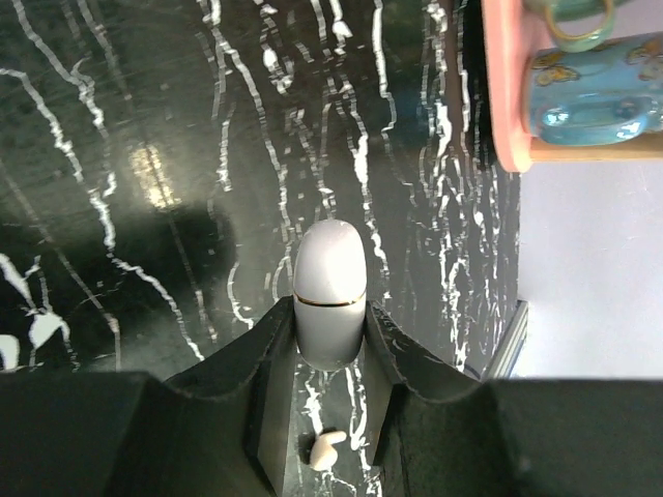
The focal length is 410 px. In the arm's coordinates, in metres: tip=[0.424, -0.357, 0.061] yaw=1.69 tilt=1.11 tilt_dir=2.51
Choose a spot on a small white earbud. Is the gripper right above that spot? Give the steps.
Small white earbud: at (323, 455)
Where the gripper would land: (241, 286)
Offset right in the picture ~ 0.053 m
Offset up in the picture ~ -0.109 m
Picture right, in the arm's axes = (cos(yaw), sin(yaw)) = (cos(1.69), sin(1.69)) = (-0.119, 0.993)
Picture up, in the arm's axes = (-sin(yaw), cos(yaw)) = (-0.993, -0.119)
Move = offset right * picture right + offset up * picture up = 0.053 * (-0.119, 0.993) + (-0.109) * (-0.993, -0.119) = (0.102, 0.066) m
Target = tip + move = (0.424, -0.357) + (0.102, 0.066) = (0.526, -0.291) m
Length of the move = sqrt(0.102**2 + 0.066**2) = 0.121 m
Lined up (within 0.02 m)? 0.121 >= 0.02, so no
